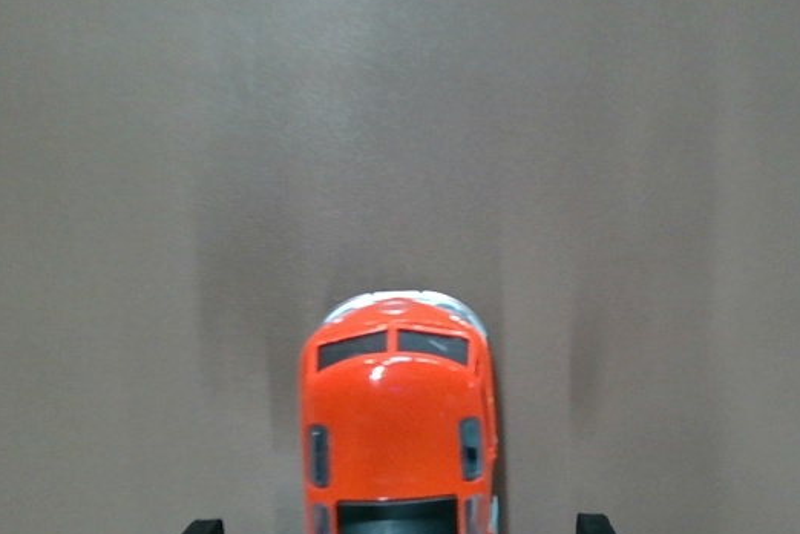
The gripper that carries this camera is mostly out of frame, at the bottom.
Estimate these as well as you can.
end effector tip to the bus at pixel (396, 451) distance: 44mm
